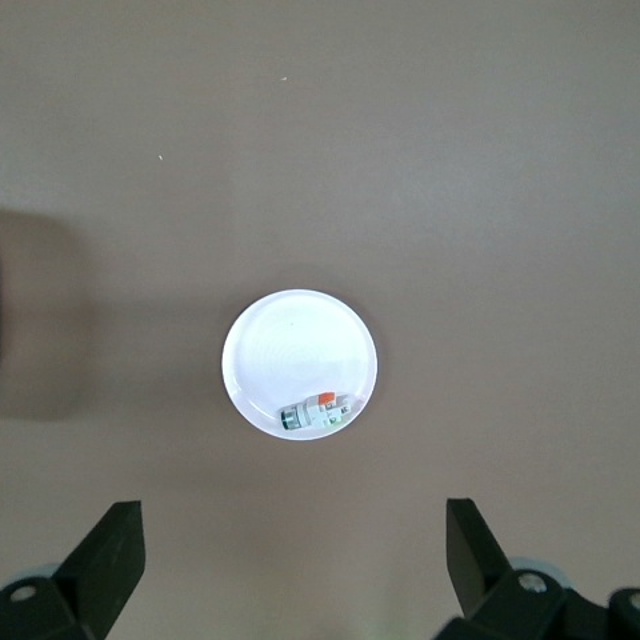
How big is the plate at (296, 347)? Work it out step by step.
True size ≈ 18.4 cm
Opposite edges: (223, 364), (376, 364)
Size in pixels = 376 - 223 = 153 px
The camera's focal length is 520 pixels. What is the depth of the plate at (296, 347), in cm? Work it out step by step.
Distance = focal length * true size / size in pixels = 520 * 18.4 / 153 = 62.5 cm
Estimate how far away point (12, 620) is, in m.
0.096
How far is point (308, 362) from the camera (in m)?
0.629
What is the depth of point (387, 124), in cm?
58.7
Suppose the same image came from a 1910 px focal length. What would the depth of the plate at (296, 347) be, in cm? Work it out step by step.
Distance = focal length * true size / size in pixels = 1910 * 18.4 / 153 = 229.7 cm
